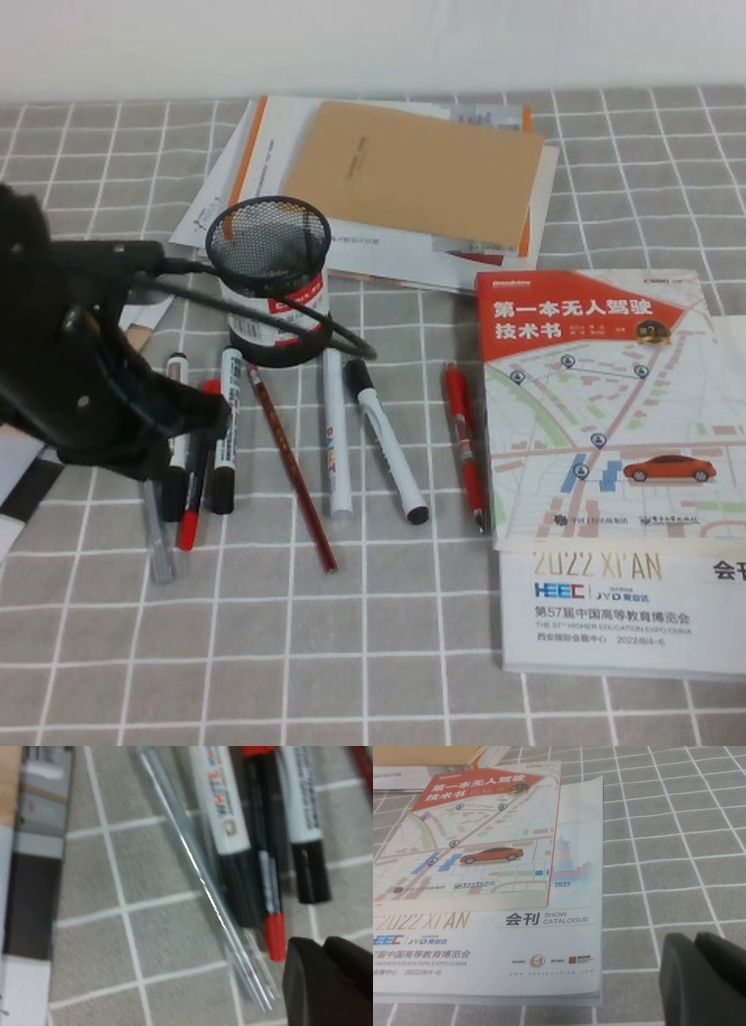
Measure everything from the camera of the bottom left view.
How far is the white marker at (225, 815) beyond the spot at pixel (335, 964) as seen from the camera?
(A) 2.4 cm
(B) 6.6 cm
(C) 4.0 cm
B
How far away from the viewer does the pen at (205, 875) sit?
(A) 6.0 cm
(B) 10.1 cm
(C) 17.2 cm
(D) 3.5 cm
C
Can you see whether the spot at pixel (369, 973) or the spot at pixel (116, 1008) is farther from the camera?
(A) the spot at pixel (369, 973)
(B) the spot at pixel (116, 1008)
B
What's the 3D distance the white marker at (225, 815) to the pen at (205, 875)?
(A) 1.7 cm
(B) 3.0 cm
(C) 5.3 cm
B
